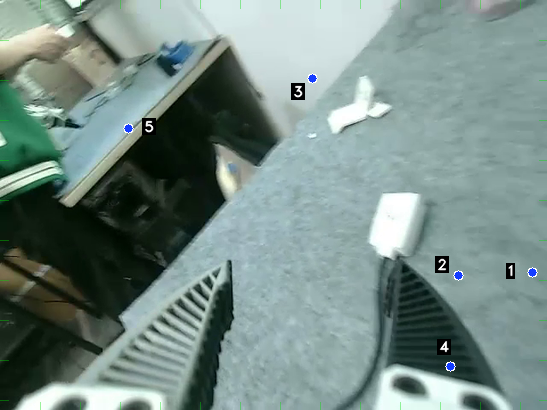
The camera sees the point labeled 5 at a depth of 1.154 m.
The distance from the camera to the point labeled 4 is 0.079 m.
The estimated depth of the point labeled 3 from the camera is 1.019 m.
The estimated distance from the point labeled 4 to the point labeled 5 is 1.201 m.
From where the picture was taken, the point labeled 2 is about 0.252 m away.
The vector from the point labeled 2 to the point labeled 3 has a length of 0.858 m.
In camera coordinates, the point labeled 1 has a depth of 0.228 m.
